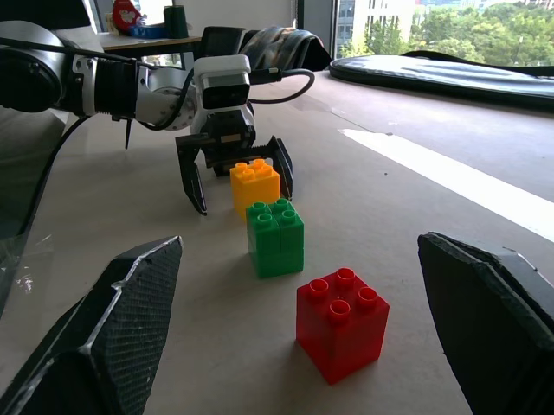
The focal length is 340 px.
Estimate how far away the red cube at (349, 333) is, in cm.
16.5
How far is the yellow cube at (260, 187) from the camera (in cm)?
27.5
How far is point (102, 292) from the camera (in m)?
0.07
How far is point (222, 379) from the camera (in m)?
0.16
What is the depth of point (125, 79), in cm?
34.3
